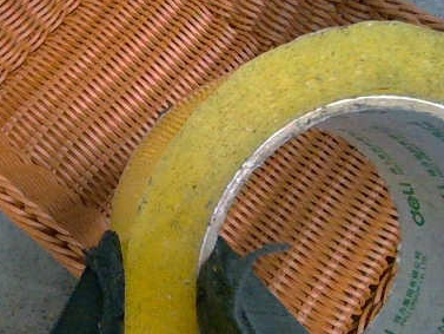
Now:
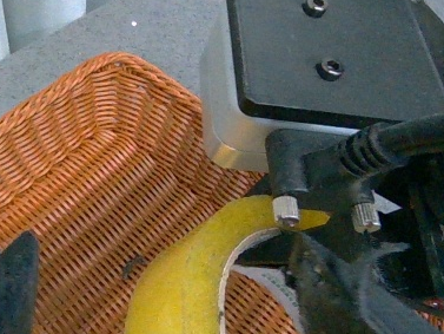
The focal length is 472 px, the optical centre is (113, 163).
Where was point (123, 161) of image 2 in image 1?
[146, 0]
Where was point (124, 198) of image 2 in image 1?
[151, 43]
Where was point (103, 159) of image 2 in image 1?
[122, 1]
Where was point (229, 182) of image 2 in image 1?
[274, 7]
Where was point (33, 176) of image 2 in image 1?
[45, 30]
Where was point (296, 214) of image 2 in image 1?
moved
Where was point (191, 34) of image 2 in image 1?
out of view
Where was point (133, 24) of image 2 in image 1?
out of view
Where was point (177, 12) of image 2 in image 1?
out of view
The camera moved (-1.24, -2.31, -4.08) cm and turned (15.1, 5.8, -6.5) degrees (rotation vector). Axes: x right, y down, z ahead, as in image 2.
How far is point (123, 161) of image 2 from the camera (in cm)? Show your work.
Match in image 1: (146, 0)
Lens distortion: small
Without the rotation = (146, 0) rotated by (-15.1, -5.8, 6.5) degrees = (108, 132)
Shift in y = 132 - 161 = -29 px
Pixels from centre = 132 - 163 = -31 px
Depth = (focal length × move down - pixels from centre × move ahead) / shift = (472 × (-2.31) - (-31) × (-4.08)) / (-29) = (-1090.32 - 126.48) / (-29) = -1216.8 / (-29) = 42.0 cm
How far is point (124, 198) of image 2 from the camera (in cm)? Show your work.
Match in image 1: (151, 43)
Lens distortion: small
Without the rotation = (151, 43) rotated by (-15.1, -5.8, 6.5) degrees = (108, 172)
Shift in y = 172 - 198 = -26 px
Pixels from centre = 172 - 163 = 9 px
Depth = (focal length × move down - pixels from centre × move ahead) / shift = (472 × (-2.31) - 9 × (-4.08)) / (-26) = (-1090.32 - (-36.72)) / (-26) = -1053.6 / (-26) = 40.5 cm
